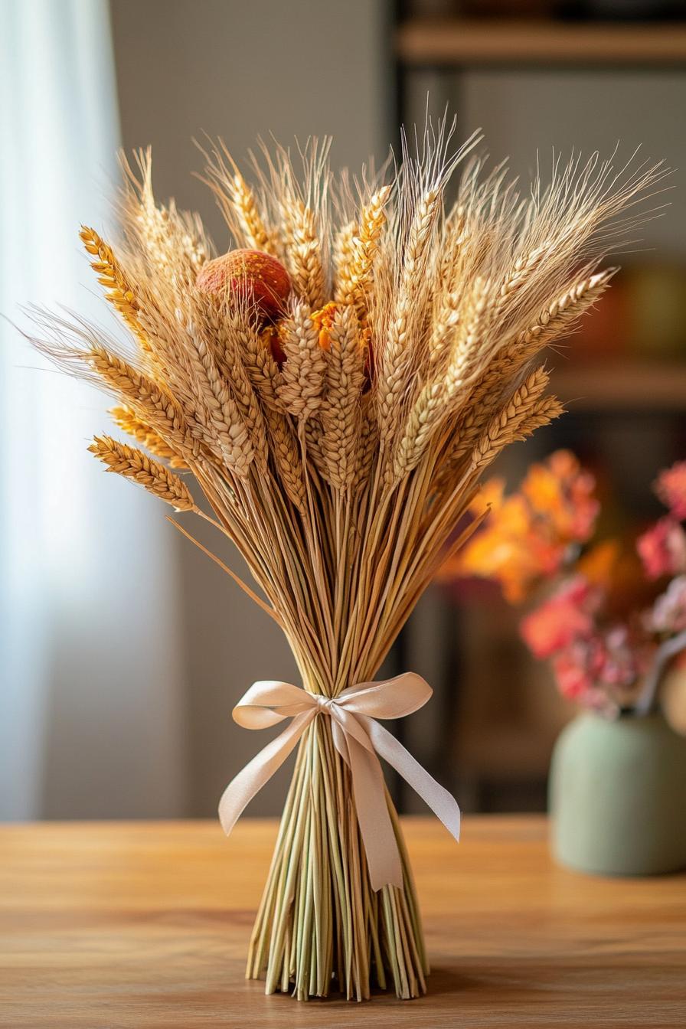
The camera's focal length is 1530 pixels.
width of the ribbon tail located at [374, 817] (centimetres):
1.5
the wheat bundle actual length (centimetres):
38.4
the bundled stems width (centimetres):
7.3
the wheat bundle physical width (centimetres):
24.3
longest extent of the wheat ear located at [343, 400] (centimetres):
8.2
